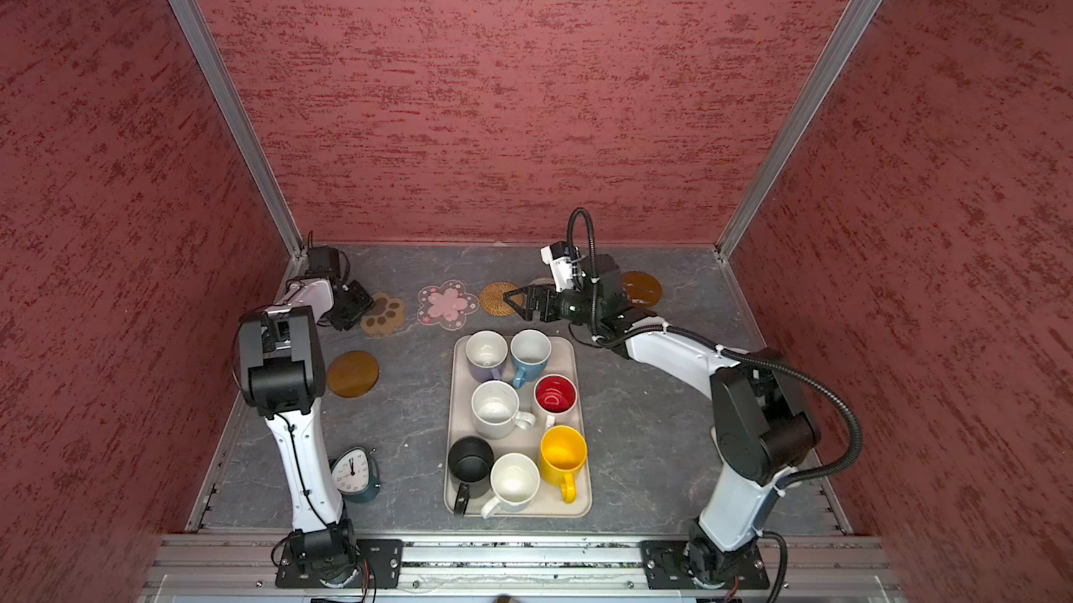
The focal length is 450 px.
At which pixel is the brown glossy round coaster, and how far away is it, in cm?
(640, 287), 113.6 cm
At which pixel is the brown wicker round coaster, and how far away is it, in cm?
(492, 300), 111.4 cm
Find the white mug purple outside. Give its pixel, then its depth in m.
(486, 351), 0.989 m
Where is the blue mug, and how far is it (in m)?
(531, 349), 0.957 m
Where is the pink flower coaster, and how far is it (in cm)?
(447, 305), 111.3 cm
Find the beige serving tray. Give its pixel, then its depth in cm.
(515, 443), 88.8 cm
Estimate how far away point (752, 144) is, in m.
1.03
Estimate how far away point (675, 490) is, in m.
0.84
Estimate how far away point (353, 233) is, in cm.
125.0
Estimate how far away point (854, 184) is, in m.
0.83
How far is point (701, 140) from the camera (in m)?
1.01
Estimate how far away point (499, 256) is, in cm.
122.2
